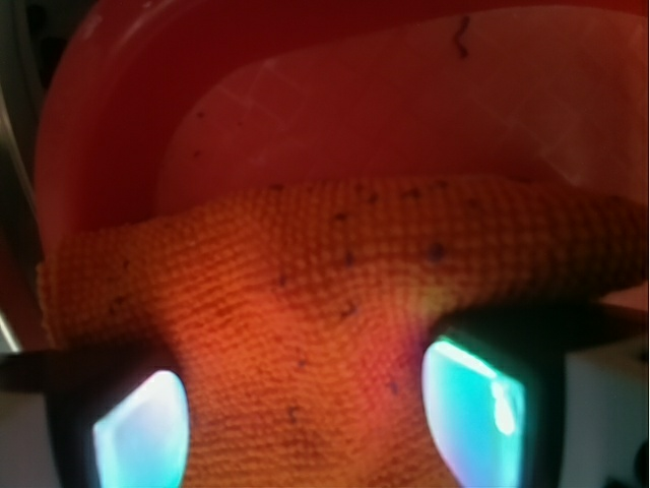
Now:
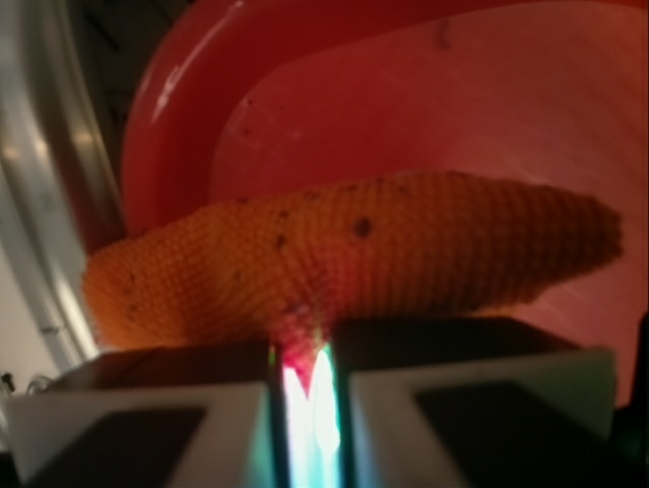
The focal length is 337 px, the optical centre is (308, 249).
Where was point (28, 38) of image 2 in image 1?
out of view
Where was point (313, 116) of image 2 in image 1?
[273, 139]
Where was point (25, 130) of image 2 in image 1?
out of view
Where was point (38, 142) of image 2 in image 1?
out of view
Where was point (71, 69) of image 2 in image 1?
out of view
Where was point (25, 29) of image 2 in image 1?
out of view
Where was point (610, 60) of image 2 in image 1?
out of view
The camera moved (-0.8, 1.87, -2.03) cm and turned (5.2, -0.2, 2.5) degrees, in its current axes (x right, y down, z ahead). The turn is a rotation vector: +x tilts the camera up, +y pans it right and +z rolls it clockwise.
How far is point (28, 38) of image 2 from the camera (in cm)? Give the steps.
In image 1: out of view, so can't triangulate
Depth by eye: about 7.3 cm
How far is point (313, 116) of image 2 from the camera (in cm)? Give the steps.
In image 1: (273, 139)
Lens distortion: small
With the camera's turn undone = (273, 139) rotated by (-5.2, 0.2, -2.5) degrees = (271, 174)
Shift in y = 174 - 116 = 58 px
Pixels from centre = 174 - 249 = -75 px
Depth = (focal length * move down - pixels from centre * move ahead) / shift = (337 * 1.87 - (-75) * (-2.03)) / 58 = (630.19 - 152.25) / 58 = 477.94 / 58 = 8.2 cm
